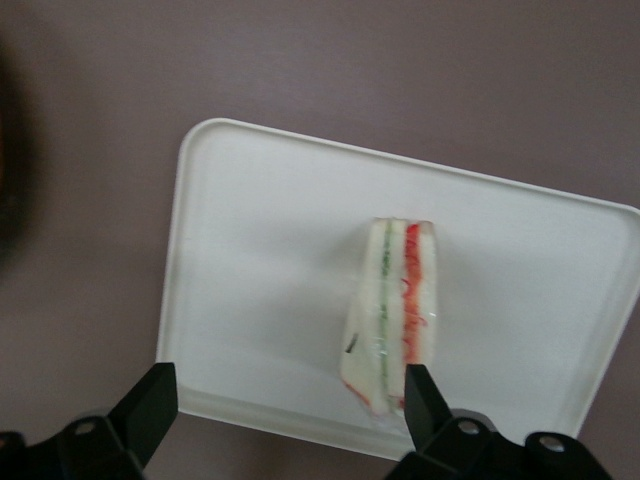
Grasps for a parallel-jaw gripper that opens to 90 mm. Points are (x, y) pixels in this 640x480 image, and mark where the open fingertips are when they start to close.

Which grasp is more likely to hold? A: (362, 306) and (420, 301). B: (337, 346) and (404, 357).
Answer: B

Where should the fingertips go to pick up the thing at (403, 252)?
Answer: [[339, 311], [441, 330]]

